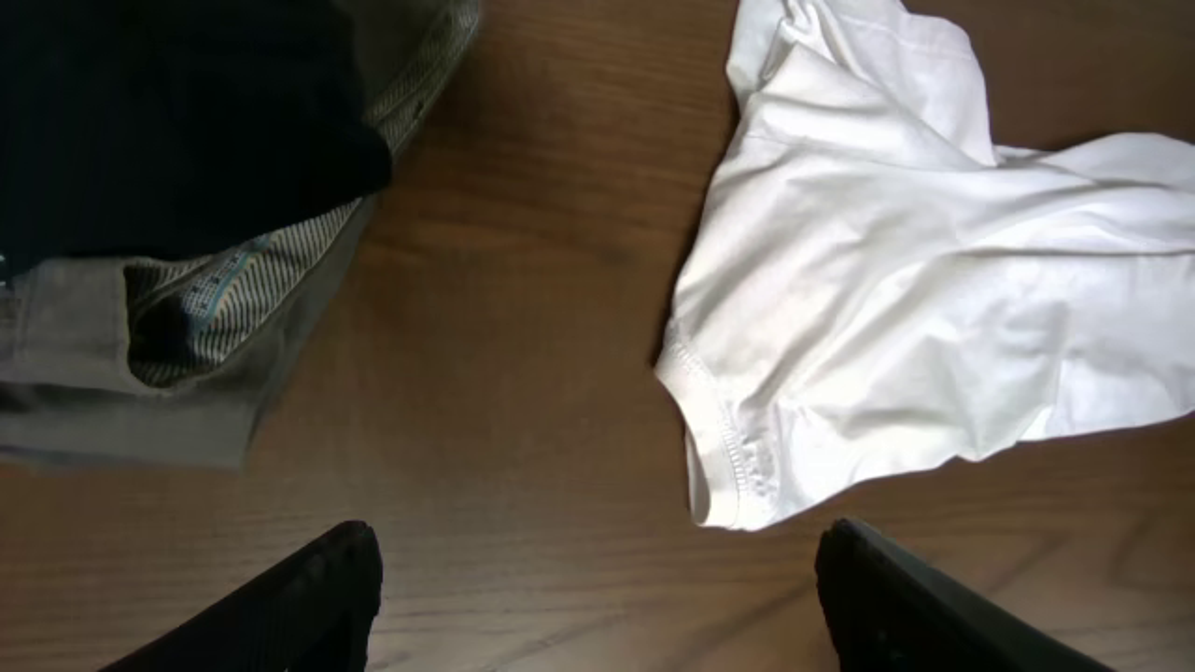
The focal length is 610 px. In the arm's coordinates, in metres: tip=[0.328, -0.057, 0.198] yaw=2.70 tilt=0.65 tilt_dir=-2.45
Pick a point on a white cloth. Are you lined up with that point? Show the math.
White cloth: at (936, 297)
Spot straight below the gripper: (463, 456)
Offset right in the image ≈ 0.282 m
Offset up in the image ≈ 0.096 m
Image right, in the arm's axes = (cos(yaw), sin(yaw)) = (cos(2.70), sin(2.70)) = (-0.904, 0.427)
Image up, in the arm's axes = (-sin(yaw), cos(yaw)) = (-0.427, -0.904)
Move = offset right × image right + offset up × image up = 0.282 × (-0.904, 0.427) + 0.096 × (-0.427, -0.904) = (-0.296, 0.034) m
Goal = tip + move = (0.328, -0.057) + (-0.296, 0.034) = (0.032, -0.023) m
Distance to move = √((-0.296)² + 0.034²) = 0.298 m
Lined up (within 0.02 m)? 0.298 ≥ 0.02, so no
